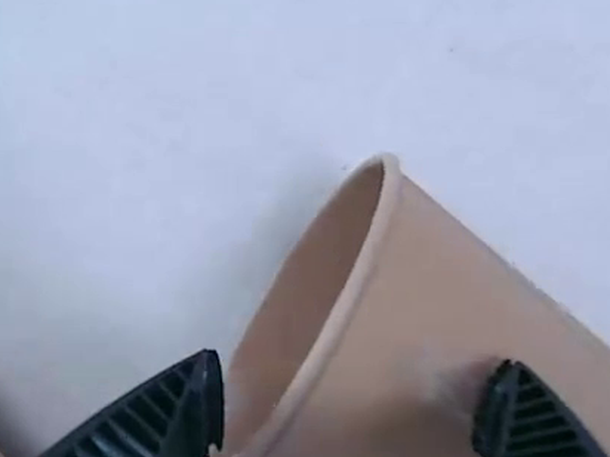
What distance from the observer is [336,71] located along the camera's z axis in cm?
19.2

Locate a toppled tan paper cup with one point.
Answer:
(446, 337)

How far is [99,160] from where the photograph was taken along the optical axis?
205 millimetres

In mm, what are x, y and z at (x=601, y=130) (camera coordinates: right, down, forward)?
(80, -26, 192)

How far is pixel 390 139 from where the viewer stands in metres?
0.197

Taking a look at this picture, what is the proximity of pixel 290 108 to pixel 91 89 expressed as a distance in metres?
0.060

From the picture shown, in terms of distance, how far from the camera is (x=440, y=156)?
19.8 cm

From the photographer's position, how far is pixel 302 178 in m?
0.203

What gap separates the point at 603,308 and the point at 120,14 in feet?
0.546

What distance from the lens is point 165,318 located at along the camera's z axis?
22.1 centimetres

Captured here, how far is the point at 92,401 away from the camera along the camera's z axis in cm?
23.6

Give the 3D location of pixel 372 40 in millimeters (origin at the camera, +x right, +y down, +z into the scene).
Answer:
(18, -51, 188)

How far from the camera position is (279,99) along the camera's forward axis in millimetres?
195

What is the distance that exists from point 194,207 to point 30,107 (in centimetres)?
5.9
